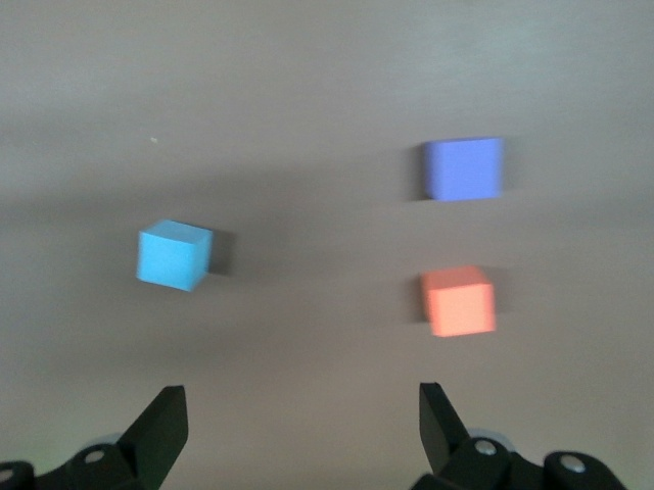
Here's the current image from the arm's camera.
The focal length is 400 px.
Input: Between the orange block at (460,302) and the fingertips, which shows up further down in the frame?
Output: the fingertips
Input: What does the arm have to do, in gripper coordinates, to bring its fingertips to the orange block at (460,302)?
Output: right: 16.2 cm, down: 3.7 cm, forward: 28.2 cm
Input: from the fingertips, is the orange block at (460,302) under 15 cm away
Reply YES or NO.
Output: NO
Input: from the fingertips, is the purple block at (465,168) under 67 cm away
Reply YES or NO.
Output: YES
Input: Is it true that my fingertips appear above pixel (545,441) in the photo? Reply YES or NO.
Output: YES
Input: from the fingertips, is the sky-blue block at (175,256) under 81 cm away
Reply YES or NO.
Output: YES
